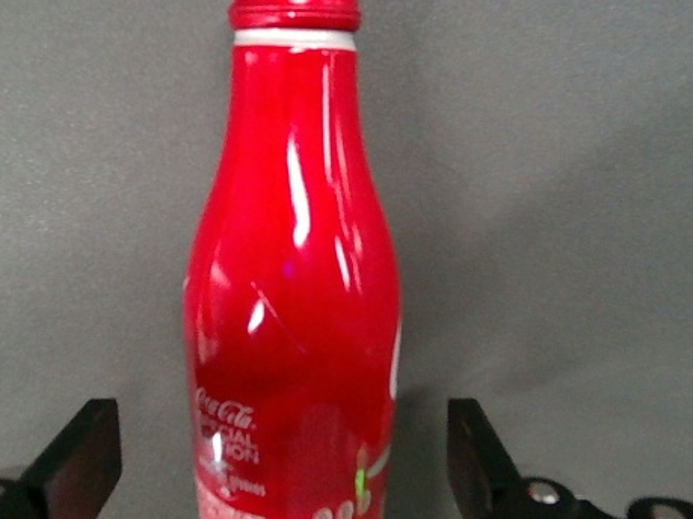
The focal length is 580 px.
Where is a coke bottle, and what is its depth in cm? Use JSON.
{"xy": [290, 272], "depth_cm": 11.2}
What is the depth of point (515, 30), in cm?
14.8
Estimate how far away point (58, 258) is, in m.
0.164
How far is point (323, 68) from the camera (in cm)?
11.4
